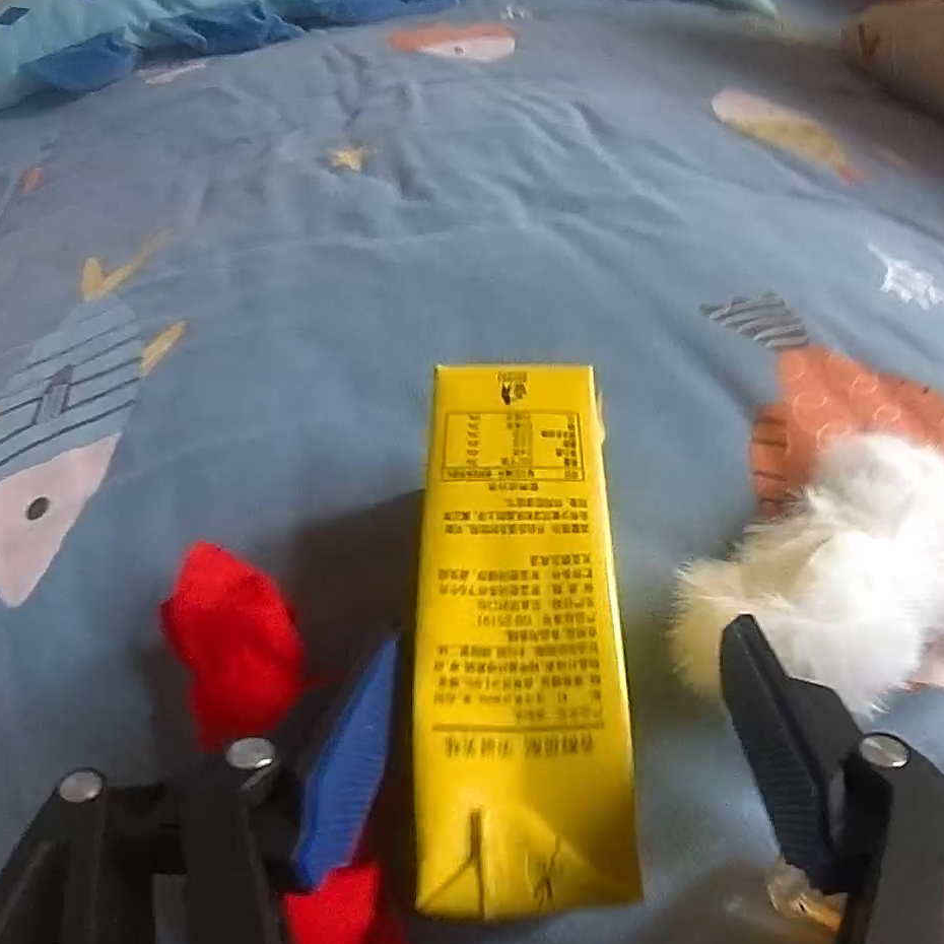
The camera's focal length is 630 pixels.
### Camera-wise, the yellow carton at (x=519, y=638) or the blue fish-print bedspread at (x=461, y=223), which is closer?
yellow carton

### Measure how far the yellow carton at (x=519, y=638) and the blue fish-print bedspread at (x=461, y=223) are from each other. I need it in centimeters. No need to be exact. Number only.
24

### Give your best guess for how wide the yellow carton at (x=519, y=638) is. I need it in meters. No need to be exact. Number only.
0.04

